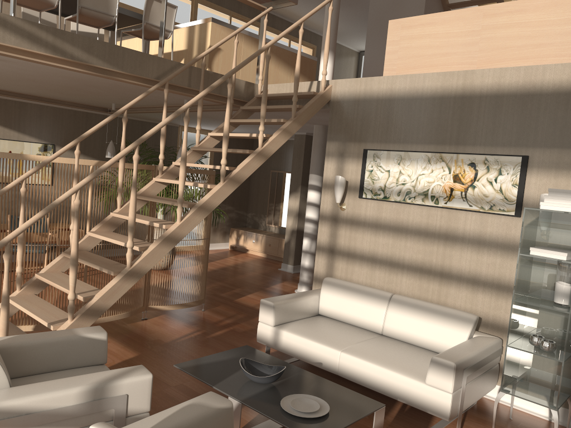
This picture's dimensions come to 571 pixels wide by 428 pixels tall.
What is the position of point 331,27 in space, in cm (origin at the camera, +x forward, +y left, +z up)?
(678, -63, 256)

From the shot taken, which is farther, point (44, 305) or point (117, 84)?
point (117, 84)

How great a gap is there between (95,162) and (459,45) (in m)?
3.47

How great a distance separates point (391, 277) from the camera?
185 inches

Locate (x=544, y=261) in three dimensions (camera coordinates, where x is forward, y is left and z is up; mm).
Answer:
(3565, -1867, -340)

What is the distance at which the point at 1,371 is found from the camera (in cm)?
227

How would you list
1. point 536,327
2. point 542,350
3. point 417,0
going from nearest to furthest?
point 542,350
point 536,327
point 417,0

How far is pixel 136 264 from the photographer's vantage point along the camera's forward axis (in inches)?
146

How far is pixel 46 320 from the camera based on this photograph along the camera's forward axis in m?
3.47

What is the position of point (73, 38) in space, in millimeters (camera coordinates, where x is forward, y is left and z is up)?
(4197, 1801, 1493)

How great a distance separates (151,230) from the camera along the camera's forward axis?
5.19 m

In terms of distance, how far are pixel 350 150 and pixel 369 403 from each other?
2.66 meters

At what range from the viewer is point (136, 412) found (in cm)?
253

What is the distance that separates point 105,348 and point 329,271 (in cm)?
263

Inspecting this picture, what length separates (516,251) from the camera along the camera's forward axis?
3.96 m

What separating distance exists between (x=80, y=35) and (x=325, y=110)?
98.4 inches

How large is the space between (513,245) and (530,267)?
1.35 feet

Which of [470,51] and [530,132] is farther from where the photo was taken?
[470,51]

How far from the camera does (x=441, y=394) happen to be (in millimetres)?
3208

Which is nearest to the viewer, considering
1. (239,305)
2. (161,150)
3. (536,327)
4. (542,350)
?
(542,350)

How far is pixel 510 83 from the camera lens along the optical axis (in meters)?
3.99

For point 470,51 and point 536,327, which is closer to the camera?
point 536,327

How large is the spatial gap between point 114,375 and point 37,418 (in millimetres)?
390
